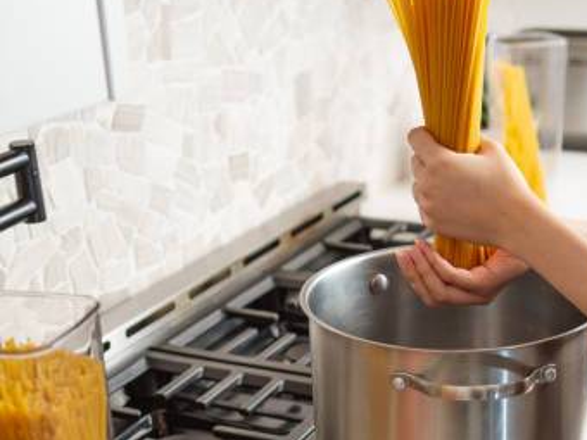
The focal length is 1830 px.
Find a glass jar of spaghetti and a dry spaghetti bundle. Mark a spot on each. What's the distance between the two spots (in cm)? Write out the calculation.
Glass jar of spaghetti: pixel (529, 100), depth ≈ 247.0 cm
Dry spaghetti bundle: pixel (444, 45), depth ≈ 151.7 cm
Gap in the image plane ≈ 20.2 cm
Depth gap = 247.0 - 151.7 = 95.3 cm
Straight-line distance = √(gap in the image plane² + depth gap²) = √(20.2² + 95.3²) = 97.4 cm
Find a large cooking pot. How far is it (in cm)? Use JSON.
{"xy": [448, 402], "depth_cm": 146.4}
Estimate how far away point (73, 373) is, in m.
1.36
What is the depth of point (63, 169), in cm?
184.6
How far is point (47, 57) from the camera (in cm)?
117.3
